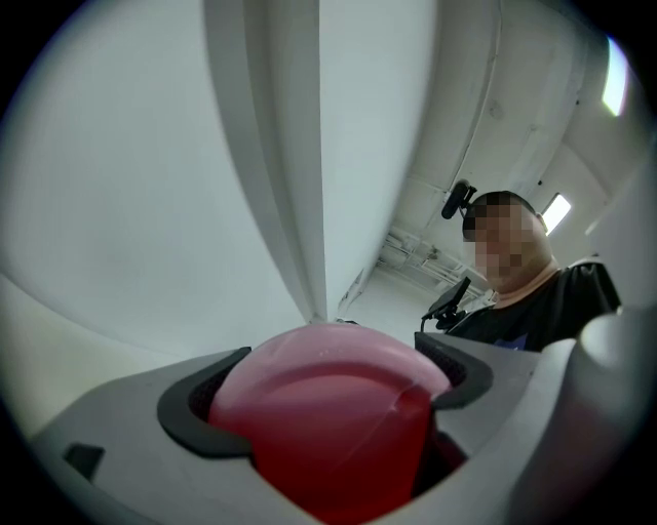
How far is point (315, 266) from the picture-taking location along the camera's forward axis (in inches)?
31.76

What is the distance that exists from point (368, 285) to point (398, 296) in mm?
597

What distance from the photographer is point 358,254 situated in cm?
126.7

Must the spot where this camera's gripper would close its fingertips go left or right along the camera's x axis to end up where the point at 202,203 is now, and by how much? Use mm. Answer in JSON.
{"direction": "left", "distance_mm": 329}

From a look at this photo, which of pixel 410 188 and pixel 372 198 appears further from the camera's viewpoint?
pixel 410 188

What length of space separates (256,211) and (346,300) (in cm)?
185.0

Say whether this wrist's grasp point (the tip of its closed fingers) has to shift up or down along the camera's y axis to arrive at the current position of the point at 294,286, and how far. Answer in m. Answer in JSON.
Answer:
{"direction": "down", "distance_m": 0.104}

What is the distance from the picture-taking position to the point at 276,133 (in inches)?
14.12

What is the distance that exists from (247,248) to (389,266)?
9.084 ft

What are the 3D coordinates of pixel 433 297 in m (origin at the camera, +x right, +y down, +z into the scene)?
(1.927, 0.699, 2.608)

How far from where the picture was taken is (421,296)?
8.607ft

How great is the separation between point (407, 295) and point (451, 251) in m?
1.084

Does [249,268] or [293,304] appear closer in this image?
[249,268]

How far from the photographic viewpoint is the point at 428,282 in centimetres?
268.3

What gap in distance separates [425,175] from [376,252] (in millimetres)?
1163

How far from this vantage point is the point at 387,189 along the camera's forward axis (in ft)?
3.398

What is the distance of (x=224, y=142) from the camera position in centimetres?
26.6

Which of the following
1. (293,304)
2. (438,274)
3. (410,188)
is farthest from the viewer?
(438,274)

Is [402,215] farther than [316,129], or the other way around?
[402,215]

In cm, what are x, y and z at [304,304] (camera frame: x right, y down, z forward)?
(-23.3, 35.3, 123.9)

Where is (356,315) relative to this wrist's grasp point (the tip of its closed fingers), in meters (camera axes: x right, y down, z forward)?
(0.381, 0.822, 2.296)

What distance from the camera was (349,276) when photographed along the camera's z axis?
1.371 meters

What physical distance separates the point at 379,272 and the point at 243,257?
2735mm

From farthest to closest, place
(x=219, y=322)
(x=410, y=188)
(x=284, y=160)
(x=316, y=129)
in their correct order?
(x=410, y=188) > (x=219, y=322) > (x=284, y=160) > (x=316, y=129)

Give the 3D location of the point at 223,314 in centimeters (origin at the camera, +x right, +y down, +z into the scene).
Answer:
(-43.2, 21.0, 51.9)

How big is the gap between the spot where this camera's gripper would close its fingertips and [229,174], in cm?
44.6

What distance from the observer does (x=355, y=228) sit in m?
0.858
